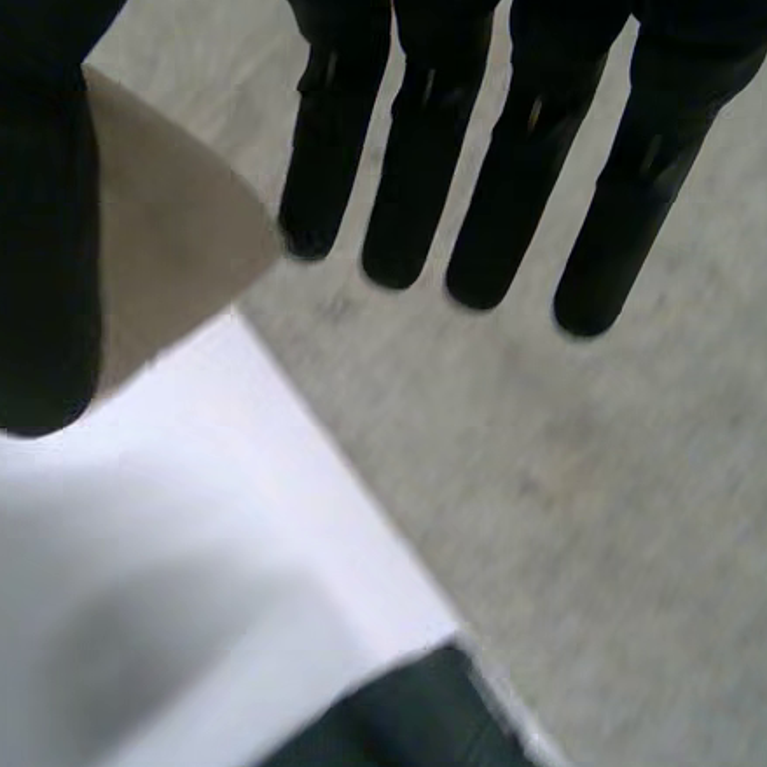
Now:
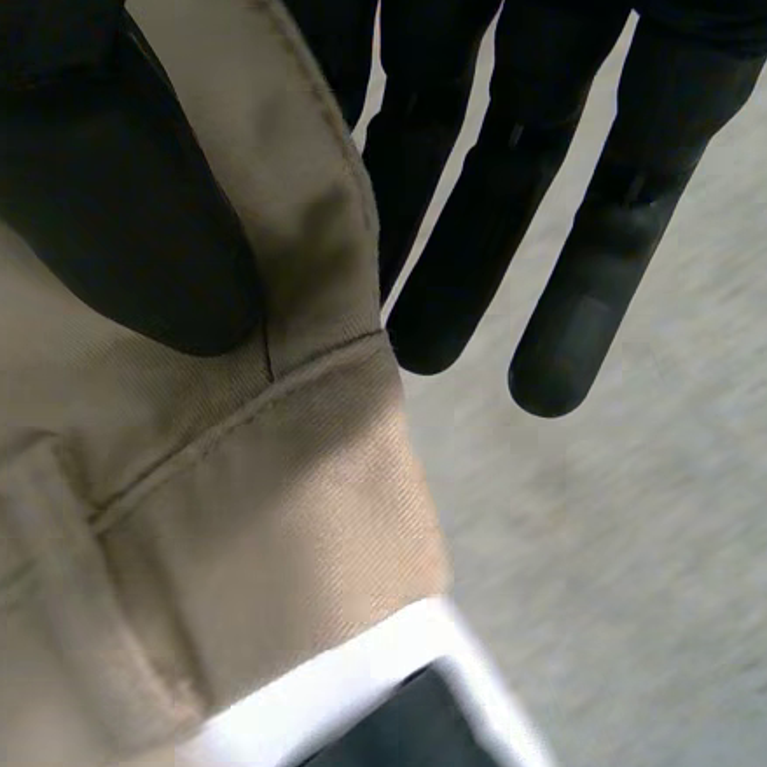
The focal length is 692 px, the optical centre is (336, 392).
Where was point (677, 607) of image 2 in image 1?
[739, 582]
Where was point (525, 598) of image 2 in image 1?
[544, 586]
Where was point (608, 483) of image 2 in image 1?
[643, 427]
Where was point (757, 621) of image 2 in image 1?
out of view
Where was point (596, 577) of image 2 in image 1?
[634, 551]
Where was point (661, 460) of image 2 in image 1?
[707, 393]
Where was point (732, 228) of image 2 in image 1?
out of view
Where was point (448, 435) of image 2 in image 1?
[438, 383]
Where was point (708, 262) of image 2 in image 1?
[749, 144]
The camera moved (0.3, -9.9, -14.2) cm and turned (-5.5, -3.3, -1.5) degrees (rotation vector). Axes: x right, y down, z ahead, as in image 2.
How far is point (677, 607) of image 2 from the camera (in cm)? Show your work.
Same point in image 1: (739, 582)
Lens distortion: small
With the camera's turn undone = (739, 582) rotated by (5.5, 3.3, 1.5) degrees = (780, 529)
Parallax in x = 780 - 677 = 103 px
Pixels from centre = 780 - 336 = 444 px
Depth = (focal length × move right - pixels from centre × move ahead) / parallax = (692 × 0.3 - 444 × (-14.2)) / 103 = (207.6 - (-6304.8)) / 103 = 6512.4 / 103 = 63.2 cm
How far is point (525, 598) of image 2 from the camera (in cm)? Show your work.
Same point in image 1: (544, 586)
Lens distortion: small
With the camera's turn undone = (544, 586) rotated by (5.5, 3.3, 1.5) degrees = (579, 525)
Parallax in y = 525 - 598 = -73 px
Pixels from centre = 525 - 392 = 133 px
Depth = (focal length × move down - pixels from centre × move ahead) / parallax = (692 × (-9.9) - 133 × (-14.2)) / (-73) = (-6850.8 - (-1888.6)) / (-73) = -4962.2 / (-73) = 68.0 cm
